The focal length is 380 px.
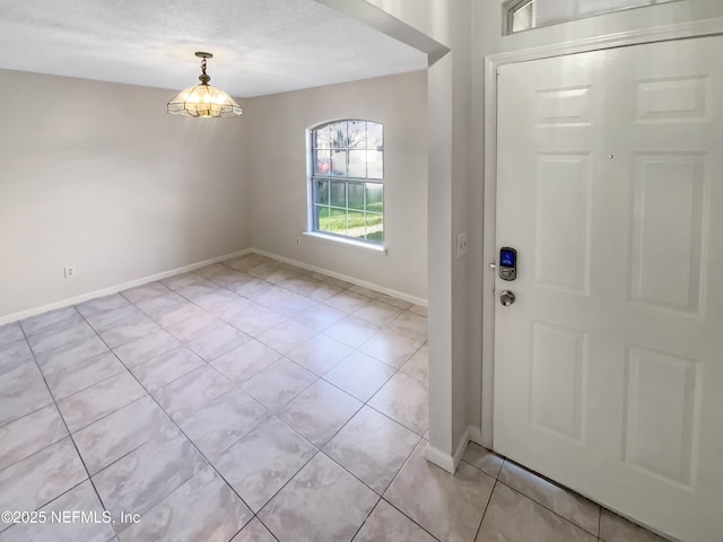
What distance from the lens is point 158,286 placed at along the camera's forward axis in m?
4.77

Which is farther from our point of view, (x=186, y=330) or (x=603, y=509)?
(x=186, y=330)

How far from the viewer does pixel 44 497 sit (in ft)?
6.01

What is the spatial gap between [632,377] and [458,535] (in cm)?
97

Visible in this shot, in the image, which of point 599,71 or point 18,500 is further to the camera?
point 18,500

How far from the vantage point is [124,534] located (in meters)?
1.65

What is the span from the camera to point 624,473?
5.29ft

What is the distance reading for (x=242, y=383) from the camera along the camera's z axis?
276cm

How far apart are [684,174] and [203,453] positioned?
2529 millimetres

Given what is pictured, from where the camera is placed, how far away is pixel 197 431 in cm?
227

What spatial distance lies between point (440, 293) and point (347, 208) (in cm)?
324

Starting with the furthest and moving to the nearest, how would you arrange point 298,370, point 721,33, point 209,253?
point 209,253
point 298,370
point 721,33

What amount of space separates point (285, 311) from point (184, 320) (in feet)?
3.25

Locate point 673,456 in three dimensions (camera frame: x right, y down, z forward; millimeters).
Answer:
(1226, 730, 1492)

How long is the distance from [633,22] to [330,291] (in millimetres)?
3650

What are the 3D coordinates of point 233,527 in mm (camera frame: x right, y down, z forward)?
(-565, 1133, 1676)

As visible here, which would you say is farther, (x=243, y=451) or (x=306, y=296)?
(x=306, y=296)

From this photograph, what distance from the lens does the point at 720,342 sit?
1336mm

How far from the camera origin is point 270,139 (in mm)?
5367

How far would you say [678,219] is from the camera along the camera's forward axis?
1354 millimetres

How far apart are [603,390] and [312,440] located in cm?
150

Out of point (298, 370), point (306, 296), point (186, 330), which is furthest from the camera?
point (306, 296)

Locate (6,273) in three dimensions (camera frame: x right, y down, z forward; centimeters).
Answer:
(-352, 3, 376)
